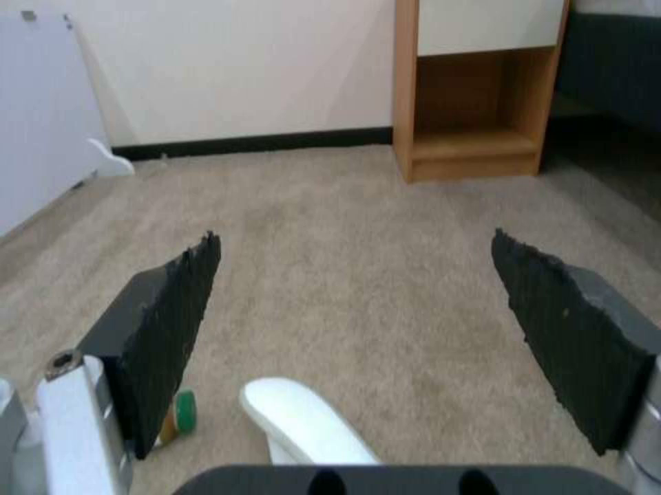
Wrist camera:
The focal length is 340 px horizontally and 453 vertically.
Prompt: Depth reading at the bottle cap at pixel column 183, row 412? I need it in centimetres.
Response: ~45.9 centimeters

Prompt: Report the depth difference of point column 602, row 144 with respect to point column 633, row 54. I need it in centimetres.
Response: ~40.1 centimeters

Prompt: Quick one: depth of point column 40, row 309? I need it in centimetres.
Response: ~69.6 centimeters

